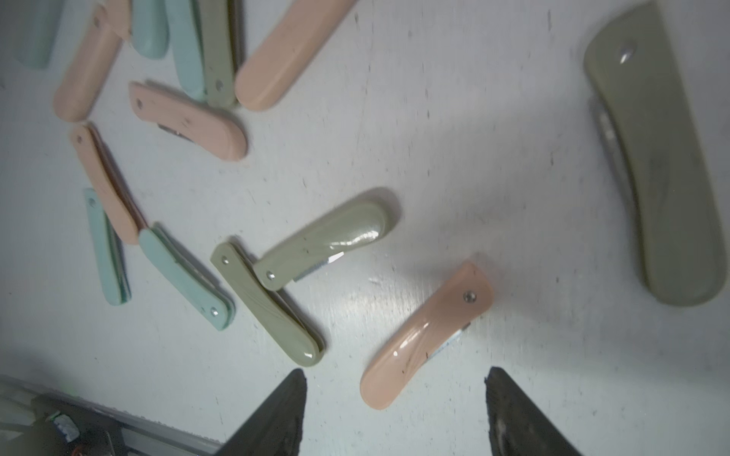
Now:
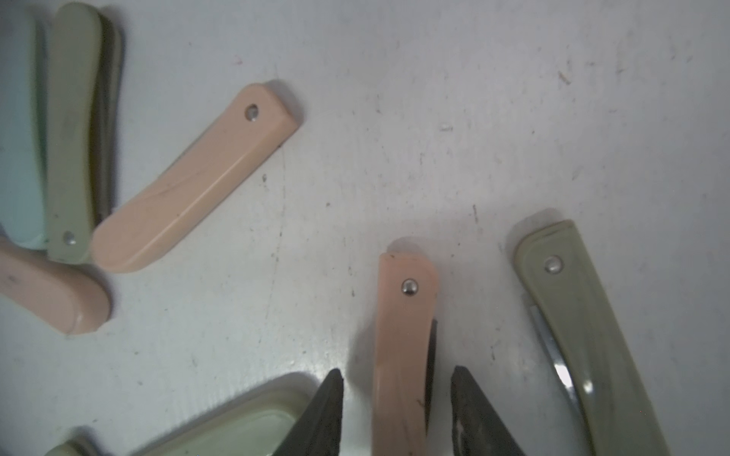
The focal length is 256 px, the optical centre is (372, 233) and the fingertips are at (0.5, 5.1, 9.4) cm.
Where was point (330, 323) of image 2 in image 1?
[407, 142]
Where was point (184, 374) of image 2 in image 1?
[298, 194]
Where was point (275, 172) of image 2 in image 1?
[365, 10]
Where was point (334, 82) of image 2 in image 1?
out of view
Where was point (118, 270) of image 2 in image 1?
[253, 108]
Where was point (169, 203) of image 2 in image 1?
[286, 48]
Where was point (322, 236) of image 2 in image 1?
[403, 65]
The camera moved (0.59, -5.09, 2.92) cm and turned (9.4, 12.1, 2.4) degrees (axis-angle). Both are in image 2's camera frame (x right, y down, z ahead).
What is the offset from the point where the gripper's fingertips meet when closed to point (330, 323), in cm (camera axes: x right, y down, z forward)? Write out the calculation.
Match in image 1: (407, 142)
Lens distortion: small, but non-square pixels can throw off triangulation
Estimated depth ≈ 9.9 cm
Right of the camera ≈ -1.7 cm
Down from the camera ≈ 3.2 cm
Offset = (right, down, depth) - fingertips = (-1.7, 3.2, 9.9) - (0.5, 5.1, 9.4) = (-2.2, -1.9, 0.5) cm
If I closed now, would that point be between the fingertips? maybe
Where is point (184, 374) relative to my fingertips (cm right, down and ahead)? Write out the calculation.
Match in image 1: (298, 194)
Lens distortion: small, but non-square pixels can throw off triangulation
Estimated depth ≈ 10.8 cm
Right of the camera ≈ -8.0 cm
Down from the camera ≈ 5.6 cm
Offset = (right, down, depth) - fingertips = (-8.0, 5.6, 10.8) - (0.5, 5.1, 9.4) = (-8.5, 0.5, 1.4) cm
If I closed now, would that point be between the fingertips? no
